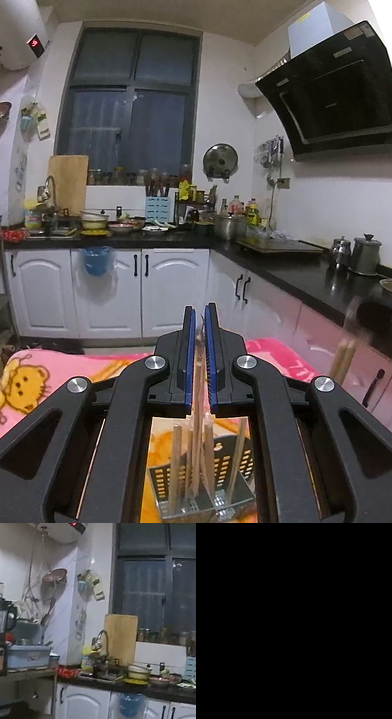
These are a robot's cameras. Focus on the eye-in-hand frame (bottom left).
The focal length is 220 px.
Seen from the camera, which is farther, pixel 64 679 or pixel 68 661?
pixel 68 661

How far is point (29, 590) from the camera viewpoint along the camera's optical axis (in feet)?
6.03

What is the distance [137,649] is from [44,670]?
34.46 inches

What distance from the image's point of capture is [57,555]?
2073 mm

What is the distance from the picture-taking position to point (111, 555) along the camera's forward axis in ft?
7.30

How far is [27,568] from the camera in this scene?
1.81 m

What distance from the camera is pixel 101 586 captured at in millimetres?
2205

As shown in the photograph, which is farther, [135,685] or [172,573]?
[172,573]

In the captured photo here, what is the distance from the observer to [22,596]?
176.2cm

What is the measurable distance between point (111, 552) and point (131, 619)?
74.5 cm

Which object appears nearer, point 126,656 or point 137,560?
point 126,656

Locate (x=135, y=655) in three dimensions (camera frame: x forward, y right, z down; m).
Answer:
(1.954, 0.343, 0.299)

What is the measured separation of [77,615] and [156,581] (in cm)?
85.9

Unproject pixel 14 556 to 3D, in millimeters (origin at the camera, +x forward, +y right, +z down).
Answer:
(1671, -647, -555)

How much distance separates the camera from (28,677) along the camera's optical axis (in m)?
1.28

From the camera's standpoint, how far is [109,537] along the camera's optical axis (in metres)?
2.27

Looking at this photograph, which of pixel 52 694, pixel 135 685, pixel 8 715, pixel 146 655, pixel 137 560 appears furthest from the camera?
pixel 137 560

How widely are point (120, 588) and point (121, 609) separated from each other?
0.23 meters

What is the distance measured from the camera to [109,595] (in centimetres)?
216.4

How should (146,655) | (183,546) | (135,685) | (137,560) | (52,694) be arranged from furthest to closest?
(137,560) > (183,546) > (146,655) > (52,694) > (135,685)

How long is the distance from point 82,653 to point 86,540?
115.9cm

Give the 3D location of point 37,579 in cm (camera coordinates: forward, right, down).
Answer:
(191.7, -53.0, -38.5)

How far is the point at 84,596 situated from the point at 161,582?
2.548 ft
